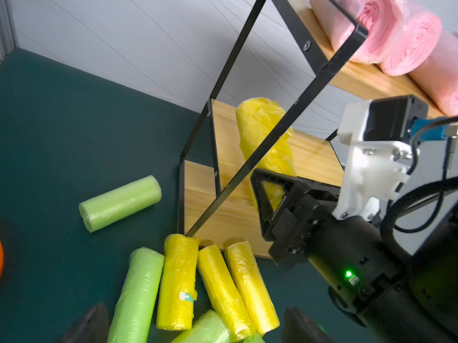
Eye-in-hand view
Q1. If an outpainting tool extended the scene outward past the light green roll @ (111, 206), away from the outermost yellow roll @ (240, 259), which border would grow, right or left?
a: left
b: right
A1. a

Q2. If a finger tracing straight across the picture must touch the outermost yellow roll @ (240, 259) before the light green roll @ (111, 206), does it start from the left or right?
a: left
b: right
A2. b

